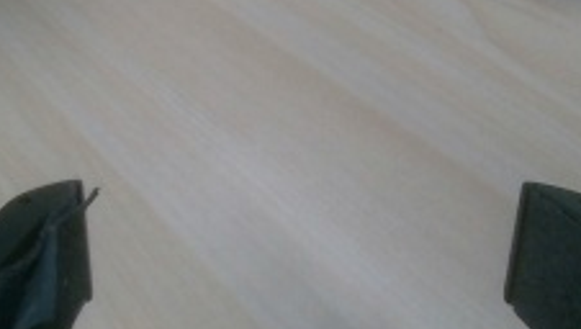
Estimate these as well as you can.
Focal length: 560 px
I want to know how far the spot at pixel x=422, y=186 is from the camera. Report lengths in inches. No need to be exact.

Depth: 7 in.

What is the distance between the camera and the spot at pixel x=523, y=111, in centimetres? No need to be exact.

19 cm or so.

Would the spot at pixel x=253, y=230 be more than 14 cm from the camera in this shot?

yes

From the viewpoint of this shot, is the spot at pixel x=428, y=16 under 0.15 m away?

no

